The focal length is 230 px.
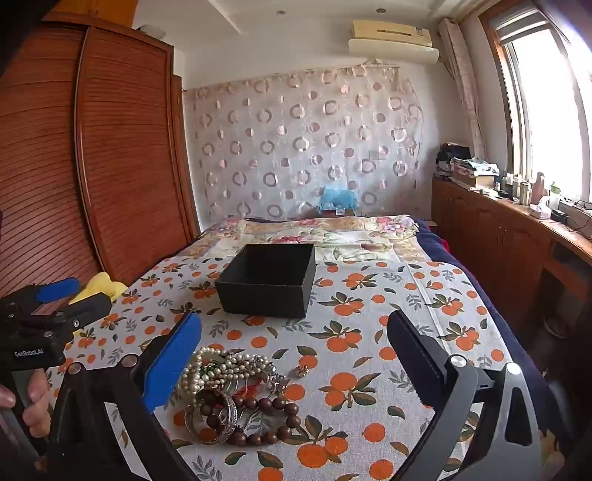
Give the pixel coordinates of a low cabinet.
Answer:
(499,236)

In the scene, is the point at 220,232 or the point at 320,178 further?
the point at 320,178

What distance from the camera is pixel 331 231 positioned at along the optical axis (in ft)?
4.50

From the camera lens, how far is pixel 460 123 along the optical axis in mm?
1566

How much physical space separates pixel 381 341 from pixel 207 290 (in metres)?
0.30

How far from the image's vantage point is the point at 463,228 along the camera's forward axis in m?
1.41

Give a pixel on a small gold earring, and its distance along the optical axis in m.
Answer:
(302, 371), 0.221 m

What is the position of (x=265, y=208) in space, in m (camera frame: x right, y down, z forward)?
(-0.293, -0.412, 2.267)

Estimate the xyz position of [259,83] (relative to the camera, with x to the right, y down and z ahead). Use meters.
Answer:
(-0.340, -1.602, 1.747)

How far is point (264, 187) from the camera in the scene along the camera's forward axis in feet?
7.14

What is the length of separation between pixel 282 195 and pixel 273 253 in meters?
1.87

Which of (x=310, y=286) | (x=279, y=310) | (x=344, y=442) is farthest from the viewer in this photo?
(x=310, y=286)

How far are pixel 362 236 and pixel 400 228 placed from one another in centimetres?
27.6

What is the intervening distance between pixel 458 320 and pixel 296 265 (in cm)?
28.4

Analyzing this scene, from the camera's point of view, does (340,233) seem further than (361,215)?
No

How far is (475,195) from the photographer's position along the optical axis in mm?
1206

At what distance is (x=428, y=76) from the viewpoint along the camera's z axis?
56.95 inches

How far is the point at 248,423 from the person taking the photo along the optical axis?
0.557 feet

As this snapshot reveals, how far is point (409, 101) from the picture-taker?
161.4cm
